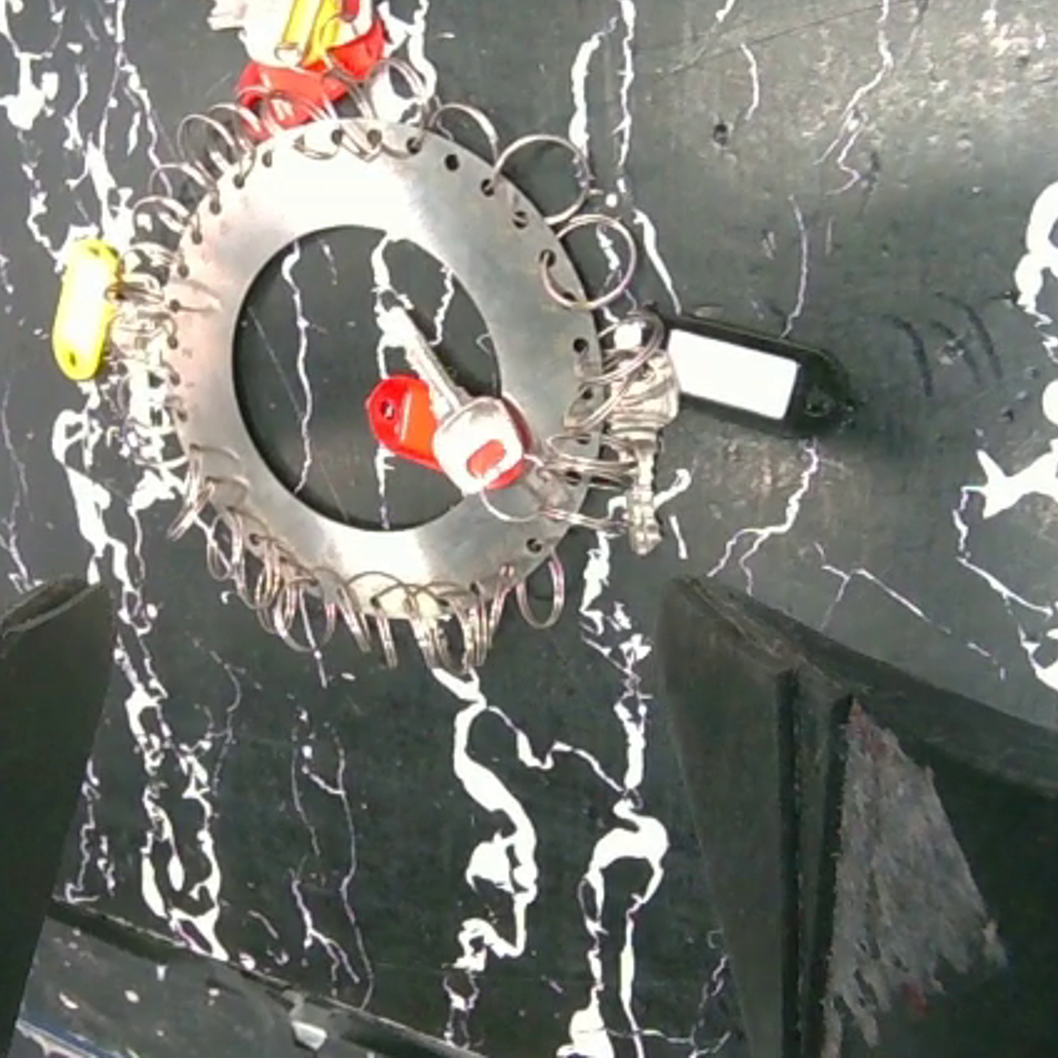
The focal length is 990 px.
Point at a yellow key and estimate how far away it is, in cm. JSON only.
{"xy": [86, 310], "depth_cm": 31.6}
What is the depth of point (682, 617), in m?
0.136
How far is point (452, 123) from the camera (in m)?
0.245
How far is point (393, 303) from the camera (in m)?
0.266
